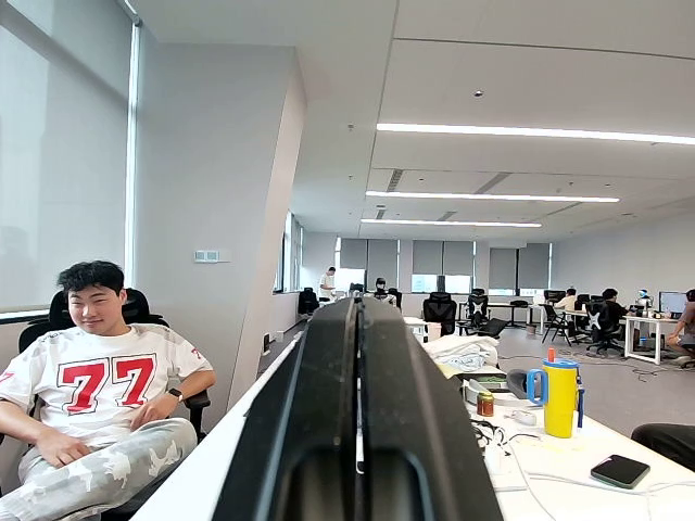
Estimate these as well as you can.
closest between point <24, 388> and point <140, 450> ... point <140, 450>
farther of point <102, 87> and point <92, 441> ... point <102, 87>
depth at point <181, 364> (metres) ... 1.388
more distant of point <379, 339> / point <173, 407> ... point <173, 407>
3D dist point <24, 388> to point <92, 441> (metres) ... 0.299
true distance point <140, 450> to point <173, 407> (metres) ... 0.359
